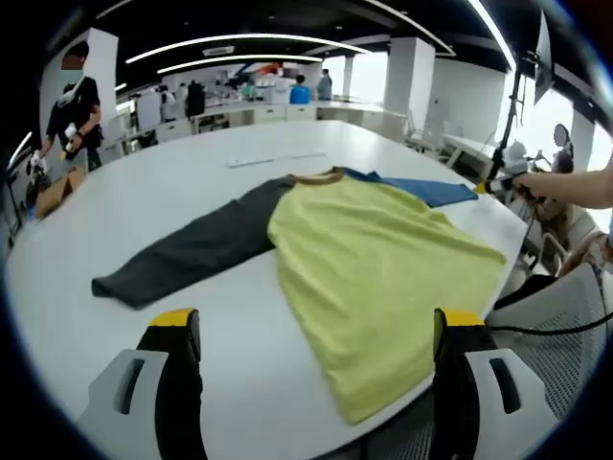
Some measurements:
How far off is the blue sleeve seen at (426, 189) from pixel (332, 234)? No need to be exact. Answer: Roughly 32 cm
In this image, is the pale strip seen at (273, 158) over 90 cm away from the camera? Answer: No
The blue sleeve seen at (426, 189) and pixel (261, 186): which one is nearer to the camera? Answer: Pixel (261, 186)
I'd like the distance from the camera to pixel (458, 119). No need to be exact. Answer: Roughly 334 cm
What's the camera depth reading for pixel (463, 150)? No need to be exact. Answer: Roughly 166 cm
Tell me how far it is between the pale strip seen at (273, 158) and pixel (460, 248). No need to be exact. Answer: Roughly 49 cm
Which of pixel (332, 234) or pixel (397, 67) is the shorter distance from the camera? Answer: Pixel (332, 234)
